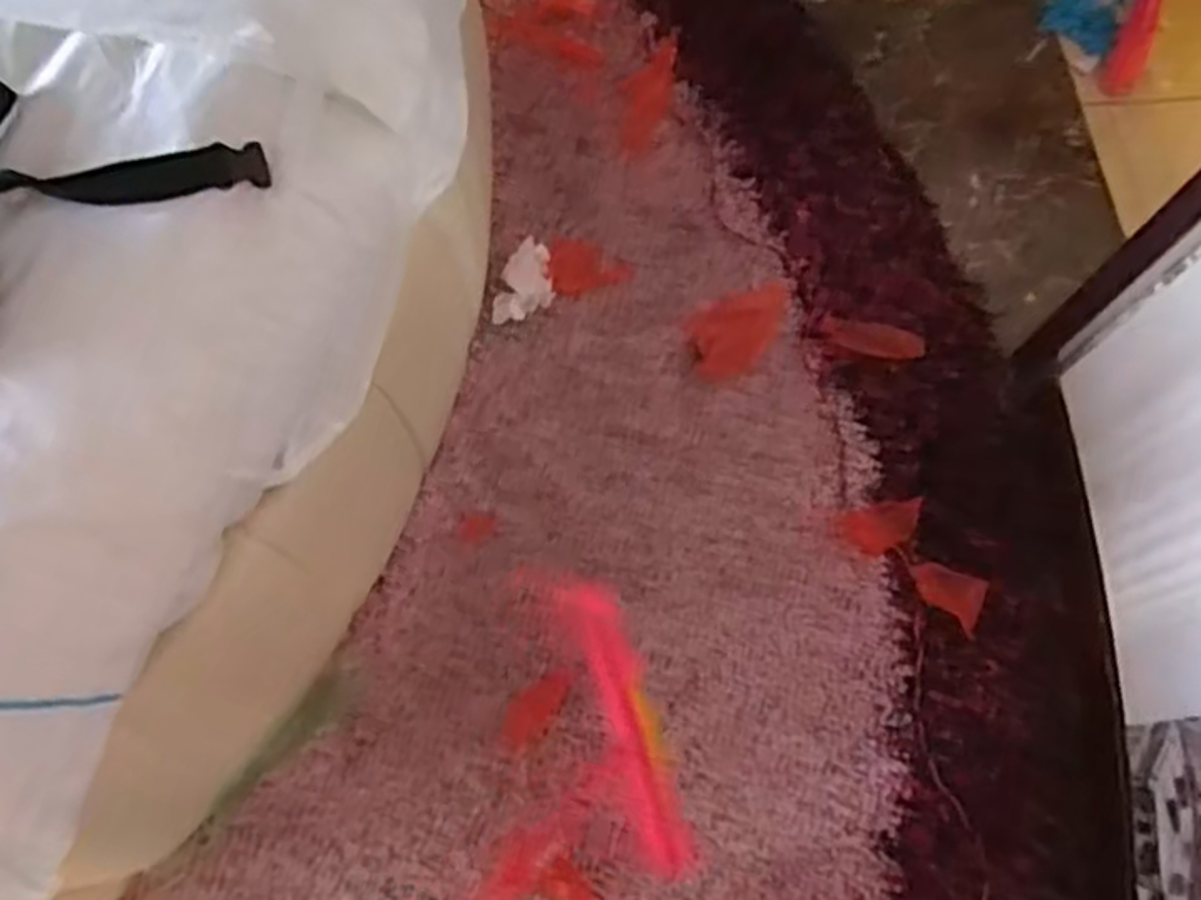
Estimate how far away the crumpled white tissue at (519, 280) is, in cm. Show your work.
Edges: (531, 236), (504, 324)
True size: about 12.8 cm
Size in pixels = sqrt((531 - 504)^2 + (324 - 236)^2) = 92 px
Focal length: about 960 px
Depth = focal length * true size / size in pixels = 960 * 12.8 / 92 = 133.6 cm
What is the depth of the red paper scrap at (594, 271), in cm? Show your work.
Edges: (547, 267), (631, 268)
True size: about 11.8 cm
Size in pixels = sqrt((631 - 547)^2 + (268 - 267)^2) = 84 px
Depth = focal length * true size / size in pixels = 960 * 11.8 / 84 = 134.9 cm
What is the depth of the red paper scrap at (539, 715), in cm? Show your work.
Edges: (560, 669), (507, 749)
True size: about 11.6 cm
Size in pixels = sqrt((560 - 507)^2 + (749 - 669)^2) = 96 px
Depth = focal length * true size / size in pixels = 960 * 11.6 / 96 = 116.0 cm
